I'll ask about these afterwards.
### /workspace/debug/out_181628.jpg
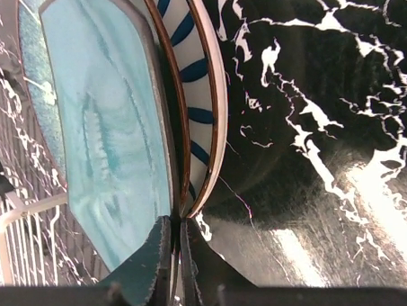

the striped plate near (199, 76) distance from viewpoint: 6.8 inches
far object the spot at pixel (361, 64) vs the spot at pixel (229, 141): The spot at pixel (229, 141)
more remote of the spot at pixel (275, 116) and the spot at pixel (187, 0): The spot at pixel (275, 116)
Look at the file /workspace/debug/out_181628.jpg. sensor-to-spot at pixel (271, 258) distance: 8.8 inches
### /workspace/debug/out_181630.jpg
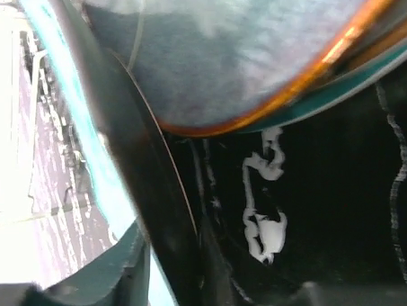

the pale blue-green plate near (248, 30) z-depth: 3.9 inches
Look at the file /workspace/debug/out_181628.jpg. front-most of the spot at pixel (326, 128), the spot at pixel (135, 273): The spot at pixel (135, 273)
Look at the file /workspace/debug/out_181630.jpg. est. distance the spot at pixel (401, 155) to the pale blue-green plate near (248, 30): 2.1 inches
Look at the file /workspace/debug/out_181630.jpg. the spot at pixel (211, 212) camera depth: 6.8 inches
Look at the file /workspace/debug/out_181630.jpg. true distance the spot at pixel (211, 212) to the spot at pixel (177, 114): 2.6 inches
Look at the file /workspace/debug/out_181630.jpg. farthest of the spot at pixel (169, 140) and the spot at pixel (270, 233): The spot at pixel (169, 140)
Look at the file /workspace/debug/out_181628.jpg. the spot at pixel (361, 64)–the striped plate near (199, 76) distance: 2.9 inches
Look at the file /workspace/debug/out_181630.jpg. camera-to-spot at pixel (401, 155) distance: 4.0 inches
